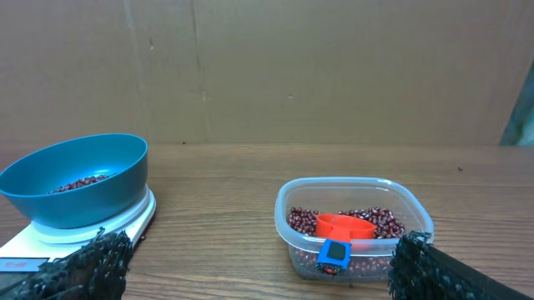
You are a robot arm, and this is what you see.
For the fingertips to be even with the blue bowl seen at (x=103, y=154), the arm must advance 31.2 centimeters.
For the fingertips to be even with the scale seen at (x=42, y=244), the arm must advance 17.4 centimeters.
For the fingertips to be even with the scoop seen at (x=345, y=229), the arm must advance 14.1 centimeters.
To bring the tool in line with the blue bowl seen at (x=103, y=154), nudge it left.
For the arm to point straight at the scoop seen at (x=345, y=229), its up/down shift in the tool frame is 11.4 centimeters down.
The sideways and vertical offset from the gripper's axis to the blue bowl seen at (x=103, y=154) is 26.0 centimeters left and 11.5 centimeters down.
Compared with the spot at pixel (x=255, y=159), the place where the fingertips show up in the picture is lower.
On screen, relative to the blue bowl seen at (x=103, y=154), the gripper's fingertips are lower.
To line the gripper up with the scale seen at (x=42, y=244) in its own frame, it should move 27.1 centimeters left and 16.9 centimeters down.
